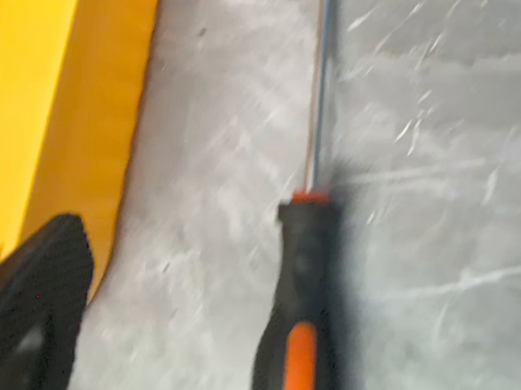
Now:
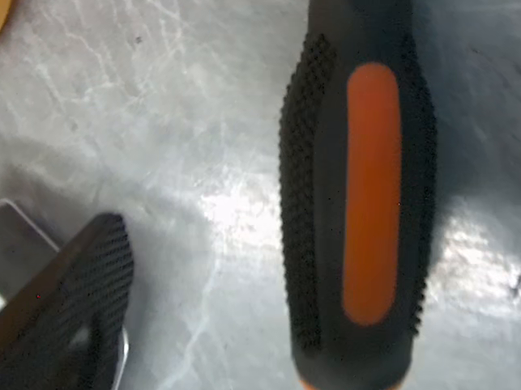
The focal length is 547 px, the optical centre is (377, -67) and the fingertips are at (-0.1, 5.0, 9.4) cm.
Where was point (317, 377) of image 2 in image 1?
out of view
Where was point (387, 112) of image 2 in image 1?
[308, 355]
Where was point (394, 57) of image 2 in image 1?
[315, 322]
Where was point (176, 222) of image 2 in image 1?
out of view
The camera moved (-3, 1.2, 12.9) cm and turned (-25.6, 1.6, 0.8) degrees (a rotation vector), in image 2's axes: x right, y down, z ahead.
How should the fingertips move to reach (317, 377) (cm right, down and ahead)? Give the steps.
Same point in image 1: out of view, so can't triangulate
Depth by eye ≈ 9.8 cm
Right of the camera ≈ -1.1 cm
Down from the camera ≈ 7.5 cm
Offset = (right, down, depth) - fingertips = (-1.1, 7.5, 9.8) - (-0.1, 5.0, 9.4) = (-1.0, 2.5, 0.4) cm
If I closed now, would that point be between the fingertips? no
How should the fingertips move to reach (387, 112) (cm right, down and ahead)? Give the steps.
Same point in image 1: (308, 355)
Lens distortion: small
Without the rotation = (308, 355) rotated by (25.6, -1.6, -0.8) degrees = (310, 51)
Shift in x = 310 - 387 = -77 px
Pixels from centre = 310 - 377 = -67 px
Depth = (focal length · move right - pixels from centre · move ahead) / shift = (547 · (-3) - (-67) · 12.9) / (-77) = (-1641 - (-864.3)) / (-77) = -776.7 / (-77) = 10.1 cm
Right of the camera ≈ 0.2 cm
Down from the camera ≈ 3.1 cm
Offset = (right, down, depth) - fingertips = (0.2, 3.1, 10.1) - (-0.1, 5.0, 9.4) = (0.3, -1.9, 0.7) cm
If I closed now, would that point be between the fingertips? maybe
